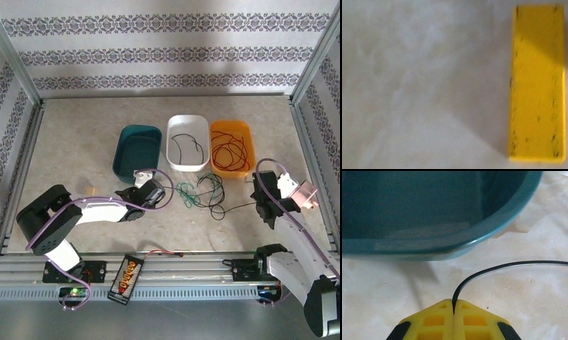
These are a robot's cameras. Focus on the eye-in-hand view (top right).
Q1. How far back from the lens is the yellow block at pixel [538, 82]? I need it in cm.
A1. Roughly 16.9 centimeters from the viewpoint.

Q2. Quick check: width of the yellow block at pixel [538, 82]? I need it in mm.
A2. Something like 29 millimeters.

